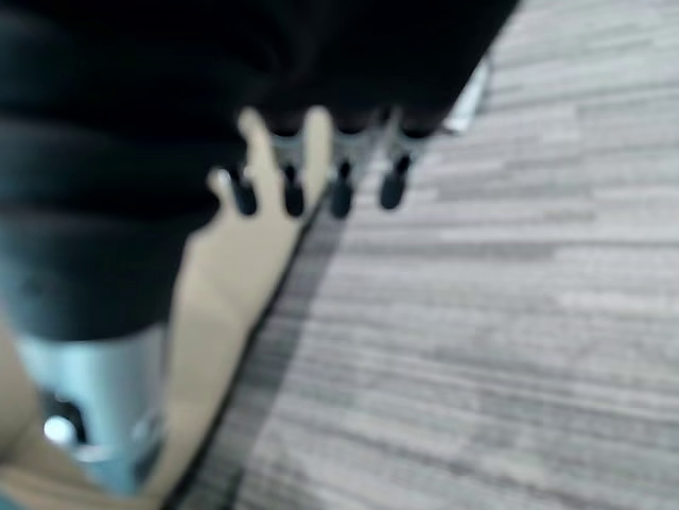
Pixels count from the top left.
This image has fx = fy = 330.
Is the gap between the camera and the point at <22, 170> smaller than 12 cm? Yes
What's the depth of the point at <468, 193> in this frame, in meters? The point at <468, 193> sits about 0.509 m away.
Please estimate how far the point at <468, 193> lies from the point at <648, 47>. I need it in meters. The distance is about 0.479 m.
